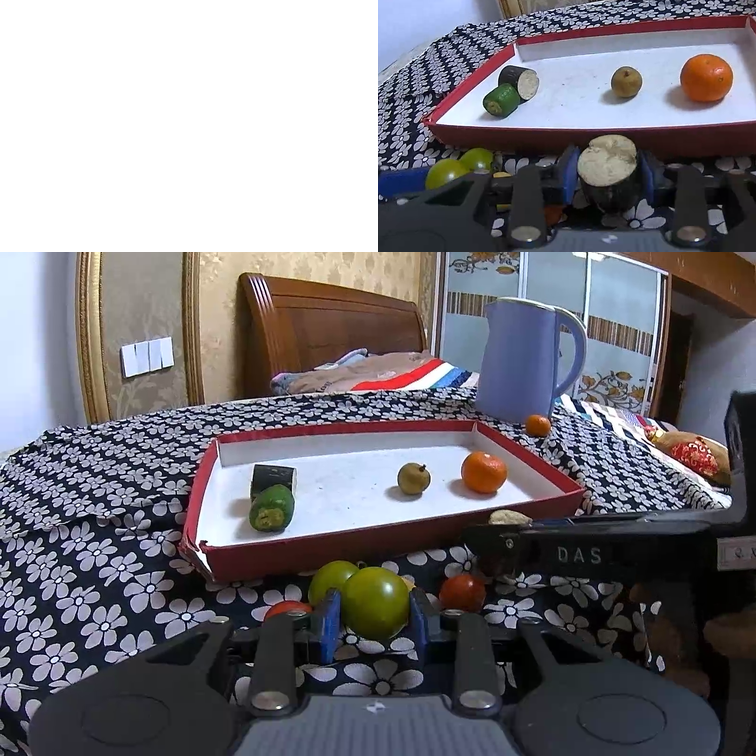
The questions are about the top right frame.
- the brownish round fruit seen at (626, 82), width
Report lengths in meters. Answer in JSON.
- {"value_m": 0.028}
- Is the dark cut chunk seen at (521, 79) or is the large orange seen at (707, 78) the farther one from the camera? Answer in JSON.
- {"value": "dark cut chunk"}
- What distance is the brownish round fruit seen at (626, 82) from the camera at? Report lengths in meters. Answer in JSON.
- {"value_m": 0.247}
